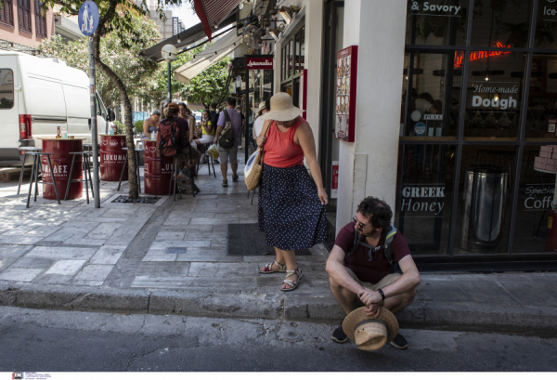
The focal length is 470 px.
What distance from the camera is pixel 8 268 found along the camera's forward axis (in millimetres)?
4629

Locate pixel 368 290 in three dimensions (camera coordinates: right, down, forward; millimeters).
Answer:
(616, 689, 3221)

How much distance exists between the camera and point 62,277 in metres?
4.44

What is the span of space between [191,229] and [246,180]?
207 cm

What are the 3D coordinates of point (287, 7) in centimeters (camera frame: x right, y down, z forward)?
(17, -342, 880)

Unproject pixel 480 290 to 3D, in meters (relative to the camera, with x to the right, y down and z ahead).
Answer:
(1.88, 0.93, 4.36)

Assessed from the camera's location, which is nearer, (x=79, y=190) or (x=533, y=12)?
(x=533, y=12)

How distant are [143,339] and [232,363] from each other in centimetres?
78

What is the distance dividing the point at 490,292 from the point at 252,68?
24.9 feet

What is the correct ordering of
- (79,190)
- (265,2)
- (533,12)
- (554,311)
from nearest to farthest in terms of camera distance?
(554,311) → (533,12) → (79,190) → (265,2)

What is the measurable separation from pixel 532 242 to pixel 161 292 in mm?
4161

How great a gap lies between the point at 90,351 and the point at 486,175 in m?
4.25

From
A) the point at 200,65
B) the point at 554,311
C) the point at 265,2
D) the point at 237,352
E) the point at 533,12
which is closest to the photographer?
the point at 237,352

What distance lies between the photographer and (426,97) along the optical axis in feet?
15.9

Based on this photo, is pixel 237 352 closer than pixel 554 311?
Yes

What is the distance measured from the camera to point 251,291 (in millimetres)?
4211

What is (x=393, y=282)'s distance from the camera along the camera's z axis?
334cm

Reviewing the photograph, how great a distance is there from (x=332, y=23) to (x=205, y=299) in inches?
182

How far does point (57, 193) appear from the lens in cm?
765

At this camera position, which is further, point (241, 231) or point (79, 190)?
point (79, 190)

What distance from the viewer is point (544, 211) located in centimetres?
535

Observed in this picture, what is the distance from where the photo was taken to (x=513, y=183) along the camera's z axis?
504 cm

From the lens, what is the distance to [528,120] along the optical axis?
16.1 ft
